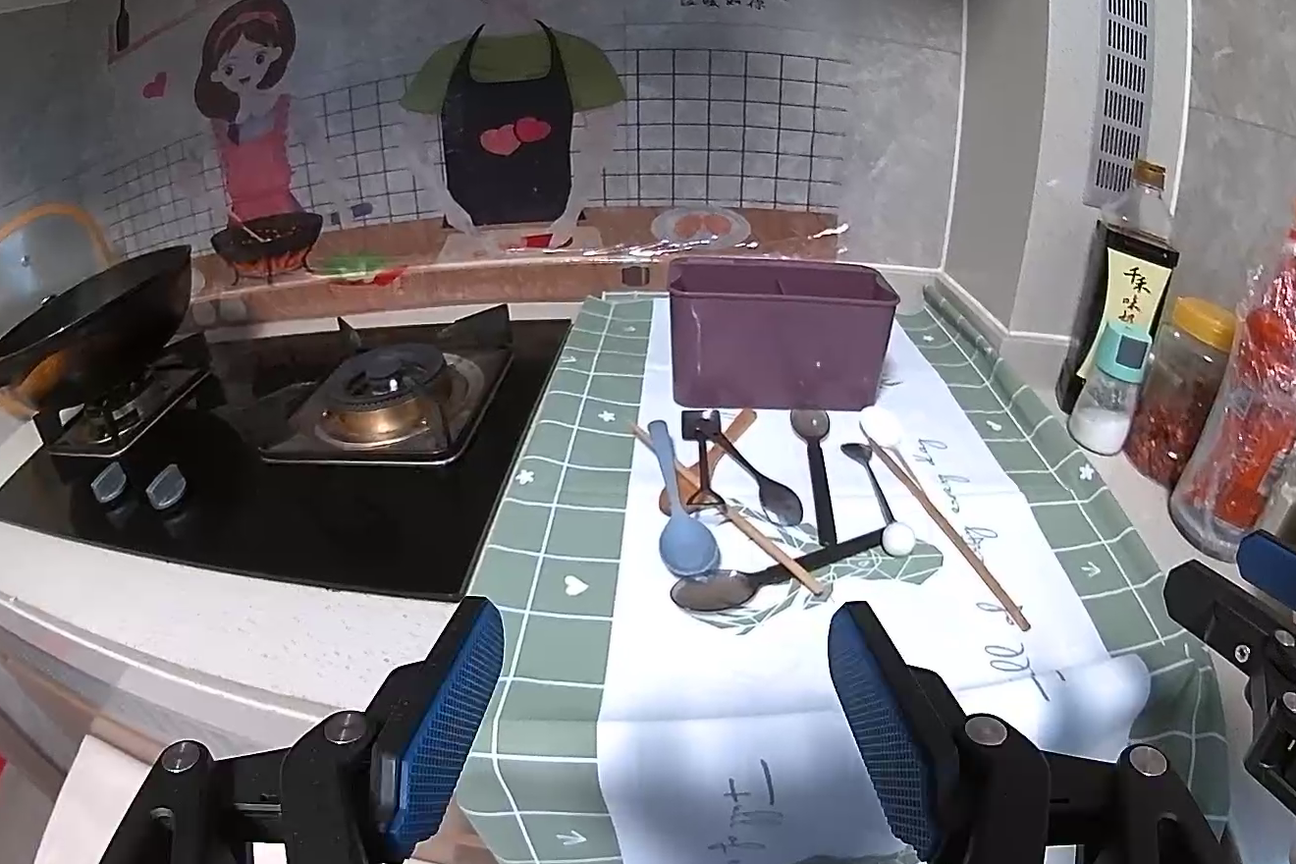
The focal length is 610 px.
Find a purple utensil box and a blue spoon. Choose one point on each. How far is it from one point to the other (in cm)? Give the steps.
Purple utensil box: pixel (761, 331), depth ≈ 47.5 cm
Blue spoon: pixel (690, 553), depth ≈ 36.1 cm
Difference in the image plane ≈ 16.9 cm
Depth difference = 47.5 − 36.1 = 11.4 cm
Total distance = √(difference in the image plane² + depth difference²) = √(16.9² + 11.4²) = 20.4 cm
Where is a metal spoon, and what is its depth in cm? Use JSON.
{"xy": [810, 424], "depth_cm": 49.2}
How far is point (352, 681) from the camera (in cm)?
28.4
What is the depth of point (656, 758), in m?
0.25
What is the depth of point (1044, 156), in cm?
44.1
